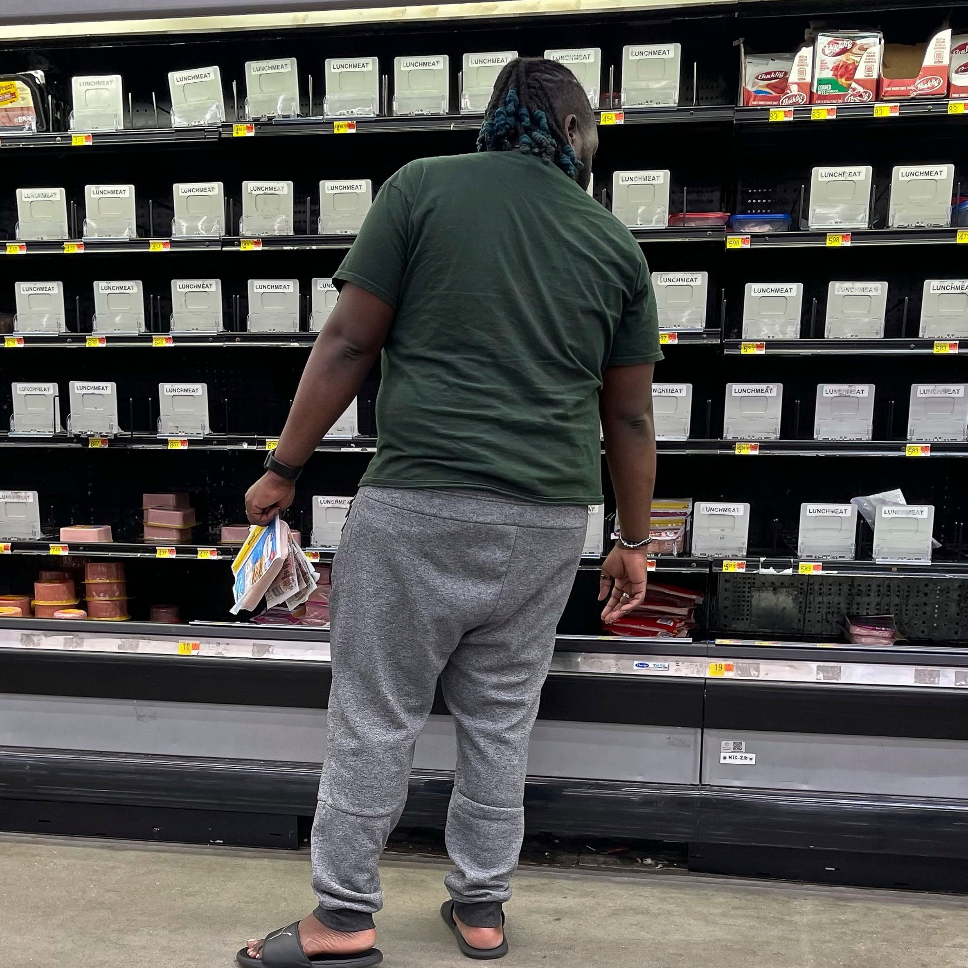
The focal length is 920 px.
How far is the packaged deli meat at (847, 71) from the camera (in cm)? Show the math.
Edge pixels: (847, 30), (847, 102)
True size ≈ 19.4 cm
Apparent size = 102 - 30 = 72 px
Distance = focal length * true size / apparent size = 920 * 19.4 / 72 = 247.9 cm
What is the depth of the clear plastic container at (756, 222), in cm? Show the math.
Edge pixels: (729, 223), (791, 222)
True size ≈ 17.7 cm
Apparent size = sqrt((791 - 729)^2 + (223 - 222)^2) = 62 px
Distance = focal length * true size / apparent size = 920 * 17.7 / 62 = 262.6 cm
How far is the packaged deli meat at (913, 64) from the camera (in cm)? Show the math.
Edge pixels: (882, 63), (949, 63)
True size ≈ 18.2 cm
Apparent size = 949 - 882 = 67 px
Distance = focal length * true size / apparent size = 920 * 18.2 / 67 = 249.9 cm
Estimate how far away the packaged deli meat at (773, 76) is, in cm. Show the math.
Edge pixels: (742, 76), (812, 76)
True size ≈ 19.3 cm
Apparent size = 812 - 742 = 70 px
Distance = focal length * true size / apparent size = 920 * 19.3 / 70 = 253.7 cm
